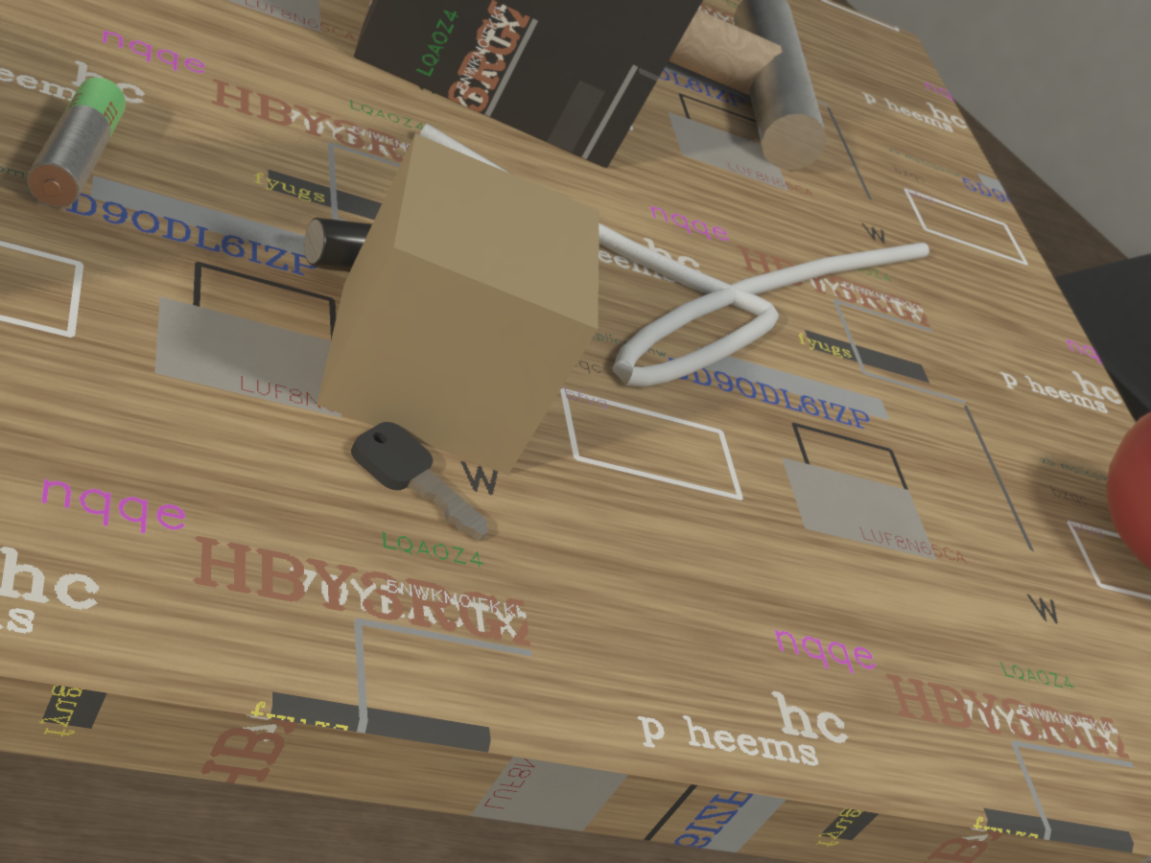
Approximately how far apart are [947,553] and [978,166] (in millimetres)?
309

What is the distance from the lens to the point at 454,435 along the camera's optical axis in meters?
0.434

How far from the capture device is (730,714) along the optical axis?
1.360ft

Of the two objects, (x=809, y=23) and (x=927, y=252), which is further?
(x=809, y=23)

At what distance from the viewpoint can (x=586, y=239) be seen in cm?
43.9

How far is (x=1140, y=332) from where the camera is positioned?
77.28 inches

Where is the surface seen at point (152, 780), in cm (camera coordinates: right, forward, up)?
(-38.3, 143.5, -31.6)

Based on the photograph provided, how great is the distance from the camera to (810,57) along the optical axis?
76.5 cm

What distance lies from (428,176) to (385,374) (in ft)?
0.179

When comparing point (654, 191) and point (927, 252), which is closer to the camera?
point (654, 191)

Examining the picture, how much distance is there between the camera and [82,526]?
1.189ft

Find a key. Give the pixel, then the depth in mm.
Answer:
(413, 472), 420 mm

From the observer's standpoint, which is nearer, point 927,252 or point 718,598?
point 718,598

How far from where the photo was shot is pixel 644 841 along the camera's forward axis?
1.643 metres

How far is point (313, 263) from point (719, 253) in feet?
0.586

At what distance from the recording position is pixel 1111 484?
556 mm

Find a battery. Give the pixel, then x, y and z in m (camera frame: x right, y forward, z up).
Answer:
(76, 143), at (-0.138, 0.437, 0.080)

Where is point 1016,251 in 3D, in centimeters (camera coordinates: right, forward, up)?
(19.8, 71.1, 8.1)

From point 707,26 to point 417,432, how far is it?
310mm
